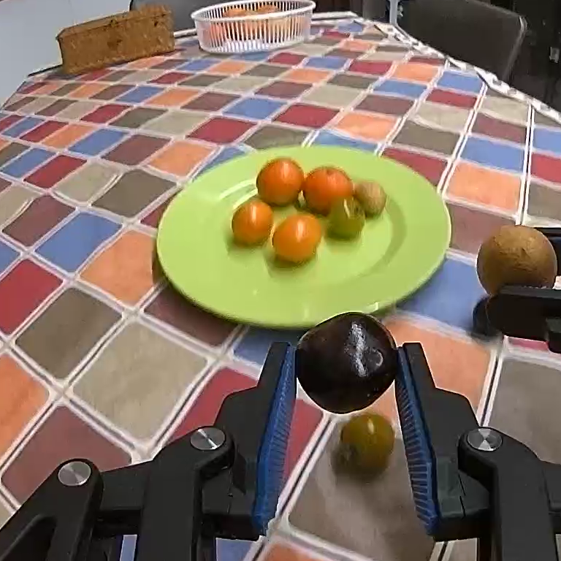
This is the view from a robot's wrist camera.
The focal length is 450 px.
dist the white basket at <278, 23> to the dark purple fruit at <348, 359>: 836 mm
depth to the green fruit at <348, 218>: 327 mm
the dark purple fruit at <348, 359> breadth: 28 mm
